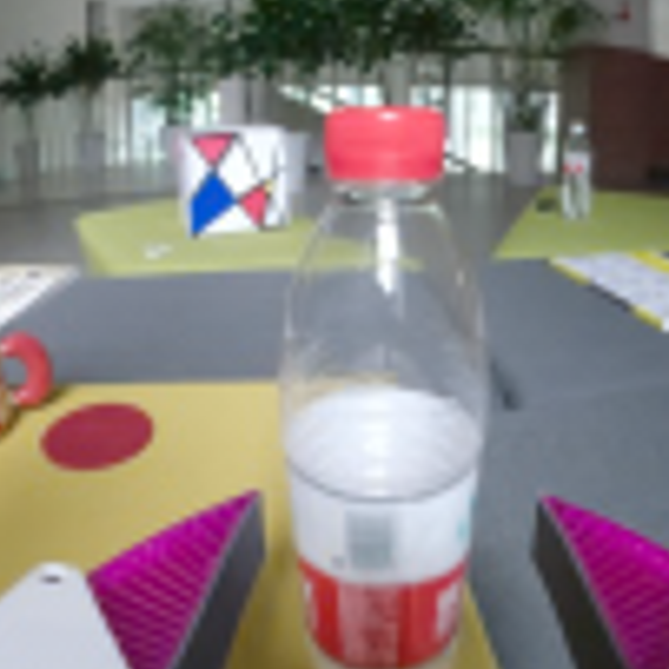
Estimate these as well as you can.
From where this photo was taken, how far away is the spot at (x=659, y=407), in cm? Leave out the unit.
49.2
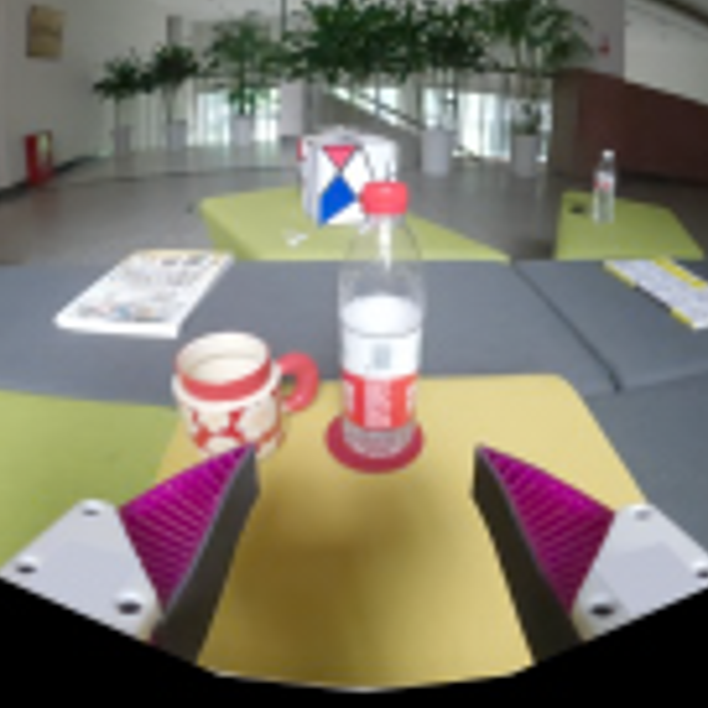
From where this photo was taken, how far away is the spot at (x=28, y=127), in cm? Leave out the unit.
363.4
